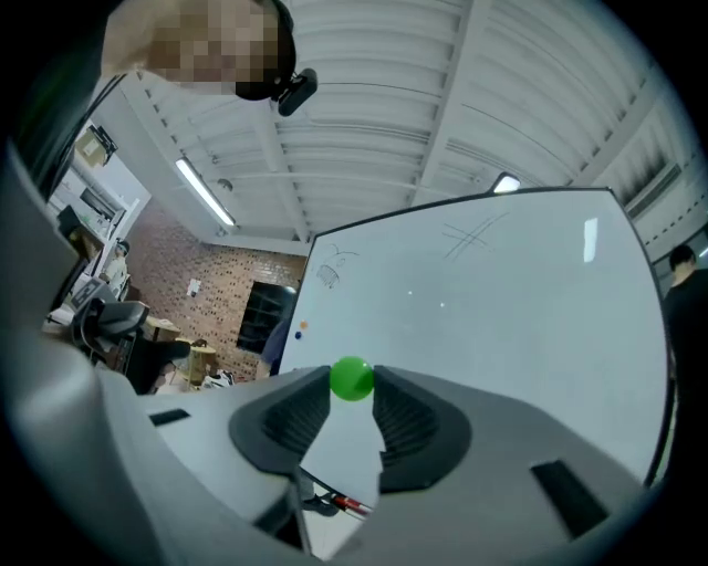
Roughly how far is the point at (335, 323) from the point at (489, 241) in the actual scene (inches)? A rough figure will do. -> 19 in.
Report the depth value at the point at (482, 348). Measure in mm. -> 279 mm.
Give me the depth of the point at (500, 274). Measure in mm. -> 310 mm.
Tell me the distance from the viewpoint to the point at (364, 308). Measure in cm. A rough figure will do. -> 47 cm.
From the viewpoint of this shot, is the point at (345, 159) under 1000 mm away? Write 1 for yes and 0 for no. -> 0
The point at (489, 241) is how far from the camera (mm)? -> 349 mm.
